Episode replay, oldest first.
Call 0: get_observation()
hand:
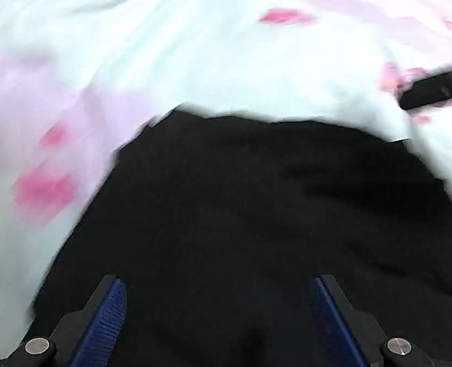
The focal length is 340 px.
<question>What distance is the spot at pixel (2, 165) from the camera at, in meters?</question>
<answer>roughly 0.210 m</answer>
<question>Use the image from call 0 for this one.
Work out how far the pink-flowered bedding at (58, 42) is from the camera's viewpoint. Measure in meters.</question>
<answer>roughly 0.300 m</answer>
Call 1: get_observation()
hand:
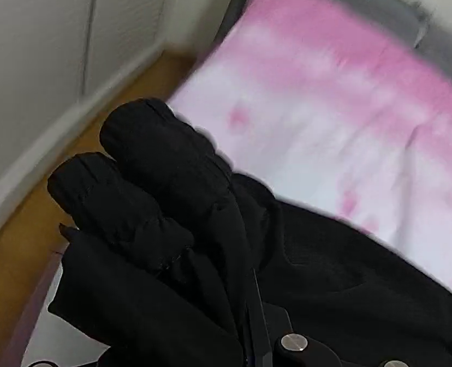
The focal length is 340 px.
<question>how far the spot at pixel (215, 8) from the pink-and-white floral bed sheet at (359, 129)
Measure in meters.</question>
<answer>roughly 1.472 m</answer>
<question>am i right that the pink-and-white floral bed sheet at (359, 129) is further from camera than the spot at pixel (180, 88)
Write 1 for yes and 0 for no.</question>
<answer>1</answer>
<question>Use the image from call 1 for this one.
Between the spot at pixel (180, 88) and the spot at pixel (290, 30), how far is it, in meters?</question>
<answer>roughly 0.617 m</answer>
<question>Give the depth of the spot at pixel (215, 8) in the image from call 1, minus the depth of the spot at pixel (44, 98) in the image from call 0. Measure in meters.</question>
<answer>1.553 m</answer>
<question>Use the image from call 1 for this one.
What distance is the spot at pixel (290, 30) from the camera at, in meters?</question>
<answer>roughly 1.035 m</answer>
